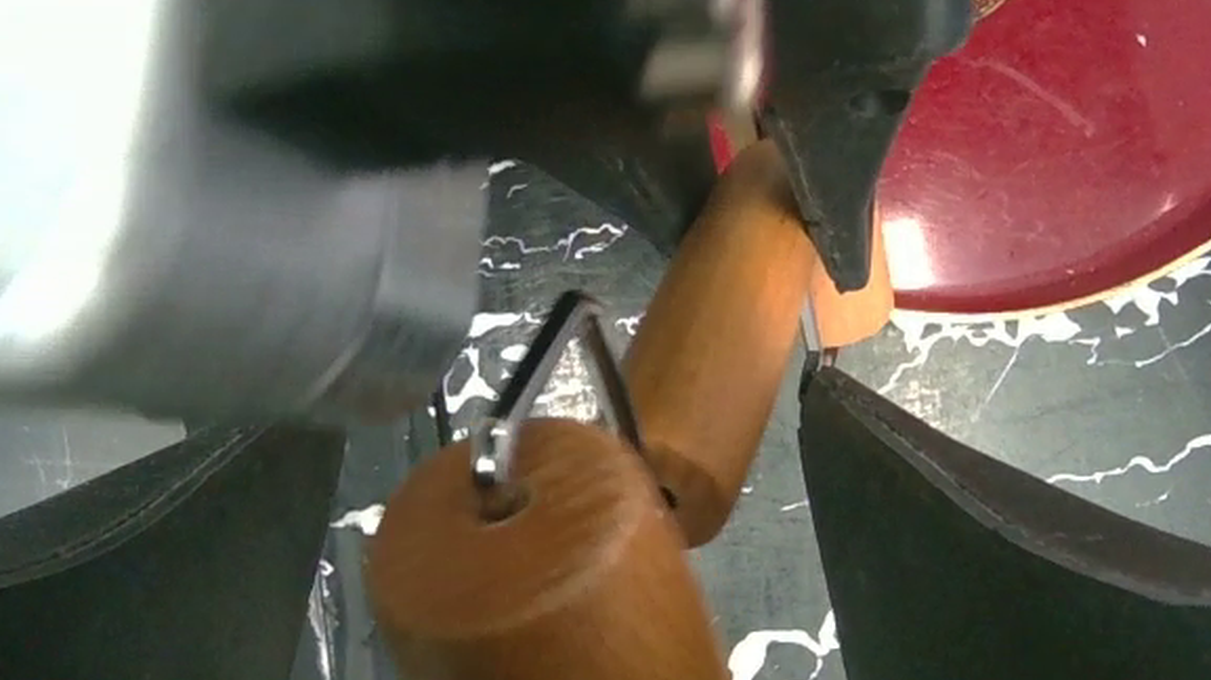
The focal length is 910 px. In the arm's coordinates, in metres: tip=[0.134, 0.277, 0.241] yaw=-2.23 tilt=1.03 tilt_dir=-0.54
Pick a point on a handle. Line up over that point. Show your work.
Handle: pixel (706, 364)
Going straight down, the gripper lands at: (661, 389)
Offset right in the picture ~ 0.029 m
Offset up in the picture ~ 0.001 m
Picture right, in the arm's axes = (cos(yaw), sin(yaw)) = (cos(-2.23), sin(-2.23)) = (-0.612, -0.790)
Picture up, in the arm's axes = (-sin(yaw), cos(yaw)) = (0.790, -0.612)
Move = offset right * picture right + offset up * picture up = 0.029 * (-0.612, -0.790) + 0.001 * (0.790, -0.612) = (-0.017, -0.024) m
Target = tip + move = (0.134, 0.277) + (-0.017, -0.024) = (0.117, 0.253) m
Length of the move = sqrt((-0.017)**2 + (-0.024)**2) = 0.029 m
Already lined up (within 0.02 m)? 0.029 >= 0.02, so no
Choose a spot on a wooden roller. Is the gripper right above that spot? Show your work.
Wooden roller: pixel (538, 605)
Going straight down, the gripper lands at: (661, 389)
Offset right in the picture ~ 0.017 m, ignoring height (the point only appears left of the landing spot because of the viewpoint)
Offset up in the picture ~ -0.021 m
Picture right, in the arm's axes = (cos(yaw), sin(yaw)) = (cos(-2.23), sin(-2.23)) = (-0.612, -0.790)
Picture up, in the arm's axes = (-sin(yaw), cos(yaw)) = (0.790, -0.612)
Move = offset right * picture right + offset up * picture up = 0.017 * (-0.612, -0.790) + (-0.021) * (0.790, -0.612) = (-0.027, -0.001) m
Target = tip + move = (0.134, 0.277) + (-0.027, -0.001) = (0.107, 0.276) m
Length of the move = sqrt((-0.027)**2 + (-0.001)**2) = 0.027 m
Lined up (within 0.02 m)? 0.027 >= 0.02, so no
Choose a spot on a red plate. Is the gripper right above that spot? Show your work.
Red plate: pixel (1138, 101)
Going straight down, the gripper lands at: (661, 389)
Offset right in the picture ~ 0.184 m
Offset up in the picture ~ 0.106 m
Picture right, in the arm's axes = (cos(yaw), sin(yaw)) = (cos(-2.23), sin(-2.23)) = (-0.612, -0.790)
Picture up, in the arm's axes = (-sin(yaw), cos(yaw)) = (0.790, -0.612)
Move = offset right * picture right + offset up * picture up = 0.184 * (-0.612, -0.790) + 0.106 * (0.790, -0.612) = (-0.029, -0.210) m
Target = tip + move = (0.134, 0.277) + (-0.029, -0.210) = (0.105, 0.067) m
Length of the move = sqrt((-0.029)**2 + (-0.210)**2) = 0.212 m
Lined up (within 0.02 m)? 0.212 >= 0.02, so no
